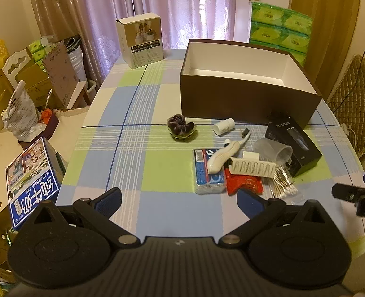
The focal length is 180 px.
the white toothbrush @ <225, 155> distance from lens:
31.3 cm
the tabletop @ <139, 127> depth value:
42.1 cm
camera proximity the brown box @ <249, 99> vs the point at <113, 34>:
The brown box @ <249, 99>
